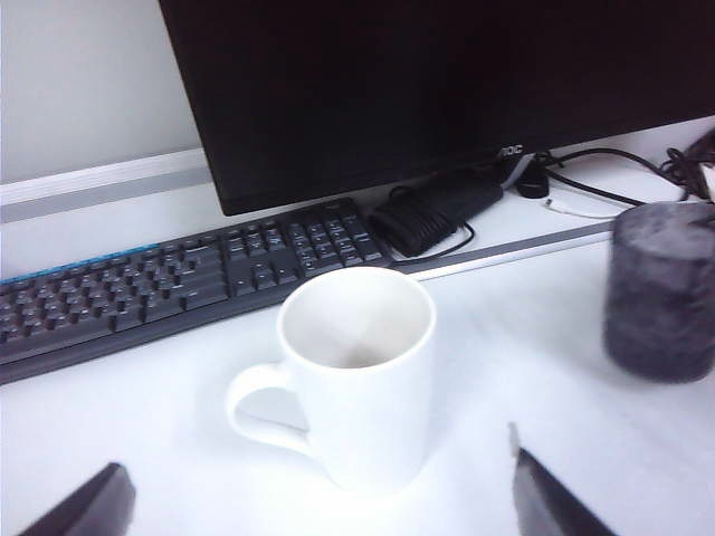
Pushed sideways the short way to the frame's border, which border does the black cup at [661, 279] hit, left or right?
Right

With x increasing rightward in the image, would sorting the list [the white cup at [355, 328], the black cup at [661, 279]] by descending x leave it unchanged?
No

